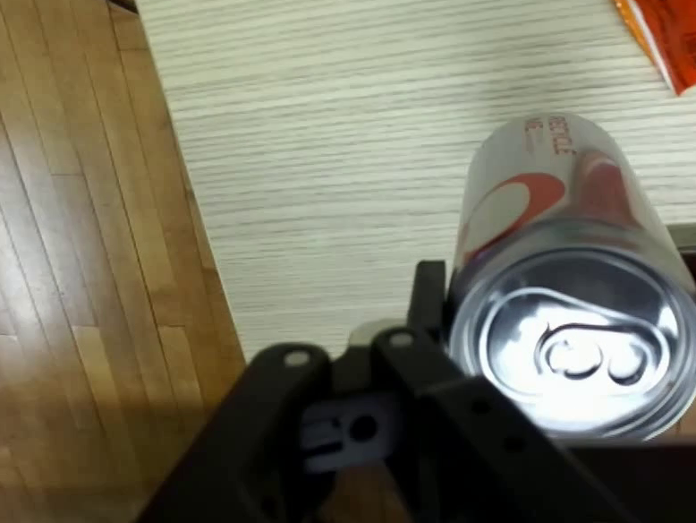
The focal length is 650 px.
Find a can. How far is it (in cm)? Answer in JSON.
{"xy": [576, 322], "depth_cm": 13.7}
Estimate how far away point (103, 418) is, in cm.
138.8
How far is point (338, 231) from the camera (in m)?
0.304
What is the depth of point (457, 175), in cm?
28.7
